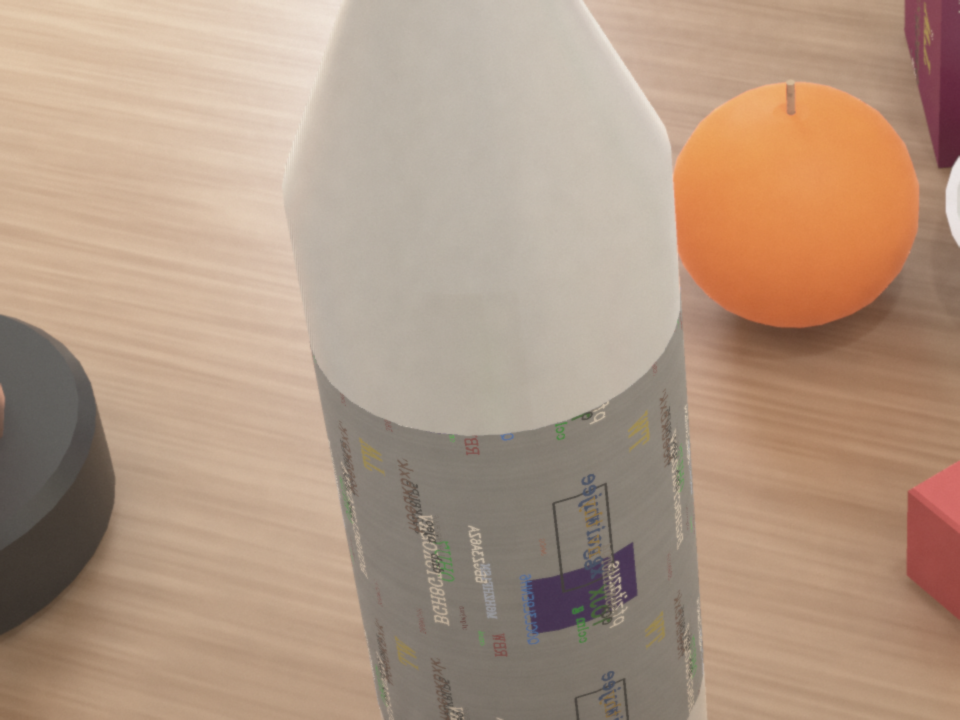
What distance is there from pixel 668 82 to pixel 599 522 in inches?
13.26

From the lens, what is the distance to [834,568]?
670 mm

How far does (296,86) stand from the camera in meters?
0.854

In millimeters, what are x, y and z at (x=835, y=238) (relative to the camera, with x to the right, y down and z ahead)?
(95, -33, 698)

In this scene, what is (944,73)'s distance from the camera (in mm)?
764

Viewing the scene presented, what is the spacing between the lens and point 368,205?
1.568 ft

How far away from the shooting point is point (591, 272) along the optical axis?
0.482 m

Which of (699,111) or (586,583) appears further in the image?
(699,111)

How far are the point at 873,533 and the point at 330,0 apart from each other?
31.1 centimetres

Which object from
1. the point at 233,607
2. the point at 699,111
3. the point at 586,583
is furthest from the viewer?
the point at 699,111

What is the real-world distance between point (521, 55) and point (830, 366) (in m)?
0.282

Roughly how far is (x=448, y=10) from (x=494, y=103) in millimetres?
19

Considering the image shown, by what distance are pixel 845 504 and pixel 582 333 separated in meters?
0.216

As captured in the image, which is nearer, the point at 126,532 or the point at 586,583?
the point at 586,583

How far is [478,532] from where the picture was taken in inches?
20.43

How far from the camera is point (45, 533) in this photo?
2.203ft

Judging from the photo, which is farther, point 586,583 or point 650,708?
point 650,708

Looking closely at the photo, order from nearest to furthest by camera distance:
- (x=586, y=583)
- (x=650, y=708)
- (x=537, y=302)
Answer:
(x=537, y=302) → (x=586, y=583) → (x=650, y=708)

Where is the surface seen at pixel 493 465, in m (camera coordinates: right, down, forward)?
(0.003, 0.021, 0.506)

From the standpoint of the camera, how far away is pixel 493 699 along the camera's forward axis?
1.814 ft

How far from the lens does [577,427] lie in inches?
19.84

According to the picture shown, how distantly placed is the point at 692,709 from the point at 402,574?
0.290 feet

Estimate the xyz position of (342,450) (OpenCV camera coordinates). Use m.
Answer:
(-0.028, 0.018, 0.529)
